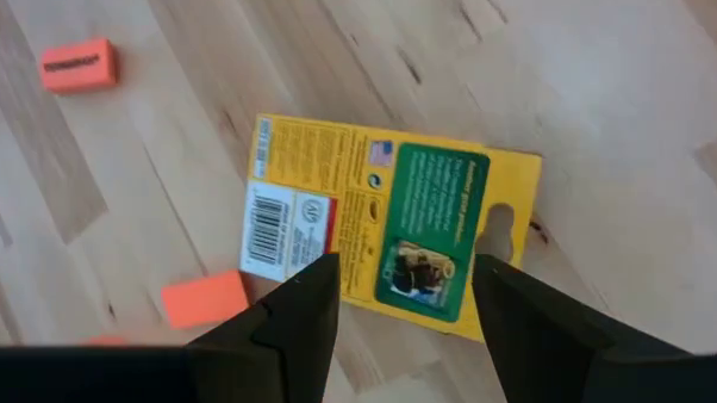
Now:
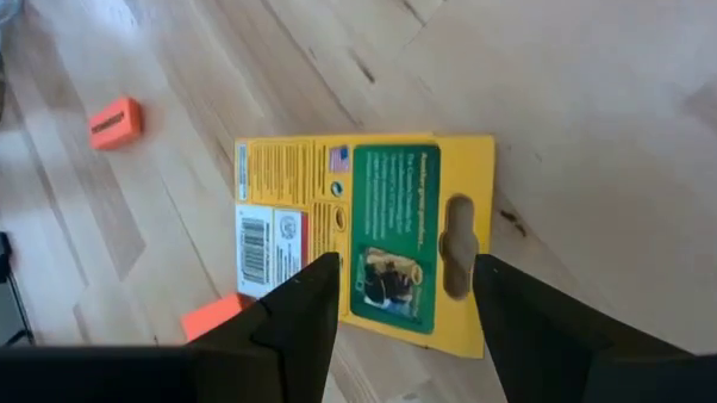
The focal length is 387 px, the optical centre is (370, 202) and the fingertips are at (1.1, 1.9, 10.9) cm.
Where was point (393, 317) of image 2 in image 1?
[419, 306]
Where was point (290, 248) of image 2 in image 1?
[311, 232]
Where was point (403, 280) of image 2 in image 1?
[434, 273]
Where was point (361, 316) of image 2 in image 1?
[385, 303]
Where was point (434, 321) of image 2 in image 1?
[459, 311]
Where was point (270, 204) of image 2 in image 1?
[293, 185]
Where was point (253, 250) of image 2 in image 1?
[264, 230]
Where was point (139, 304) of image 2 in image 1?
[93, 271]
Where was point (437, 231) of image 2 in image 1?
[475, 233]
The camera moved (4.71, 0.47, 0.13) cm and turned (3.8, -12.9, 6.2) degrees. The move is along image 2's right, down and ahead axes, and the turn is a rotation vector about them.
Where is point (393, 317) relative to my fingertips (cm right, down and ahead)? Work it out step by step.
Match in image 1: (419, 306)
Lens distortion: small
Without the rotation = (419, 306) rotated by (-3.8, 12.9, -6.2) degrees = (527, 330)
Disparity in x = 527 - 393 = 134 px
Pixels from centre = 527 - 370 = 157 px
Depth = (focal length * move right - pixels from centre * move ahead) / disparity = (387 * 4.71 - 157 * 0.13) / 134 = (1822.77 - 20.41) / 134 = 1802.36 / 134 = 13.5 cm
Right of the camera = (x - centre x) * depth / focal length = (393 - 370) * 13.5 / 387 = 0.8 cm
Down from the camera = (y - centre y) * depth / focal length = (317 - 202) * 13.5 / 387 = 4.0 cm
Offset = (right, down, depth) - fingertips = (0.8, 4.0, 13.5) - (1.1, 1.9, 10.9) = (-0.3, 2.1, 2.6) cm
Between the fingers? no
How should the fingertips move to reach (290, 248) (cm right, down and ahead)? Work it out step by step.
Match in image 1: (311, 232)
Lens distortion: small
Without the rotation = (311, 232) rotated by (-3.8, 12.9, -6.2) degrees = (403, 259)
Disparity in x = 403 - 290 = 113 px
Pixels from centre = 403 - 370 = 33 px
Depth = (focal length * move right - pixels from centre * move ahead) / disparity = (387 * 4.71 - 33 * 0.13) / 113 = (1822.77 - 4.29) / 113 = 1818.48 / 113 = 16.1 cm
Right of the camera = (x - centre x) * depth / focal length = (290 - 370) * 16.1 / 387 = -3.3 cm
Down from the camera = (y - centre y) * depth / focal length = (248 - 202) * 16.1 / 387 = 1.9 cm
Offset = (right, down, depth) - fingertips = (-3.3, 1.9, 16.1) - (1.1, 1.9, 10.9) = (-4.4, 0.0, 5.2) cm
Between the fingers? no
